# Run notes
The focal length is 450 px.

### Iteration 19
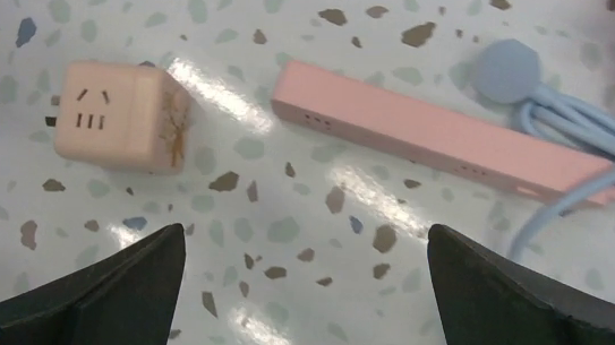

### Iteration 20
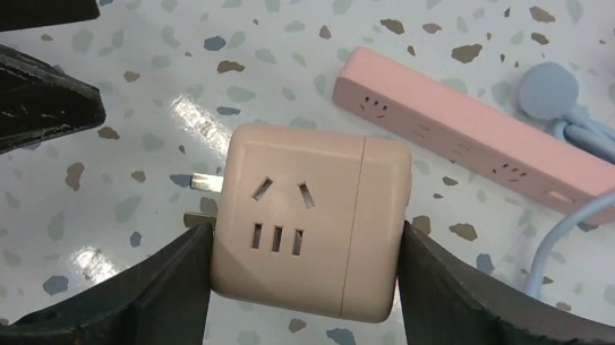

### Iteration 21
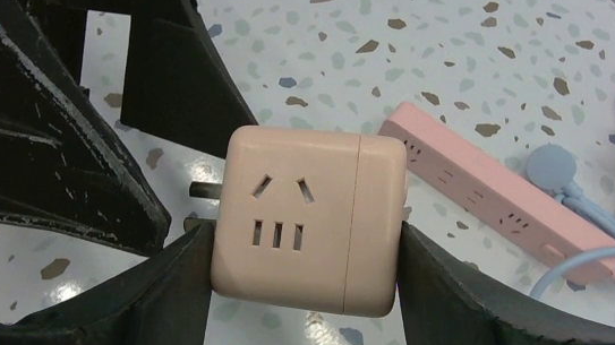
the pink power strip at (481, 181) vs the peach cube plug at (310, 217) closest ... The peach cube plug
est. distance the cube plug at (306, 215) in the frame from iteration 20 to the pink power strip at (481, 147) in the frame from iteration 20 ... 184 mm
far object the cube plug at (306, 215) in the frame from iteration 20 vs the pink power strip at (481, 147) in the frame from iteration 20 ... The pink power strip
